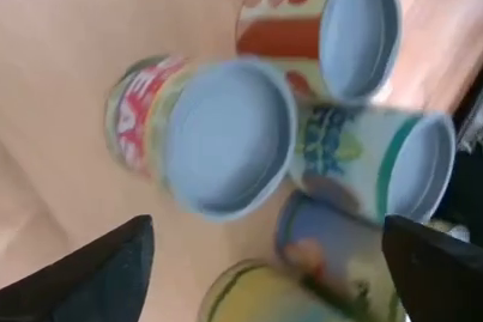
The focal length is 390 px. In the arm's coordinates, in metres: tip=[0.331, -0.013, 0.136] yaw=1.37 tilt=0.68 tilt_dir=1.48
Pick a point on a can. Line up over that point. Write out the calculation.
Can: at (319, 20)
Going straight down, the gripper lands at: (189, 187)
Offset right in the image ≈ 0.068 m
Offset up in the image ≈ 0.061 m
Image right, in the arm's axes = (cos(yaw), sin(yaw)) = (cos(1.37), sin(1.37)) = (0.199, 0.980)
Image up, in the arm's axes = (-sin(yaw), cos(yaw)) = (-0.980, 0.199)
Move = offset right × image right + offset up × image up = 0.068 × (0.199, 0.980) + 0.061 × (-0.980, 0.199) = (-0.046, 0.079) m
Goal = tip + move = (0.331, -0.013) + (-0.046, 0.079) = (0.285, 0.066) m
Distance to move = √((-0.046)² + 0.079²) = 0.091 m
Lined up before moving (within 0.02 m)? 0.091 ≥ 0.02, so no
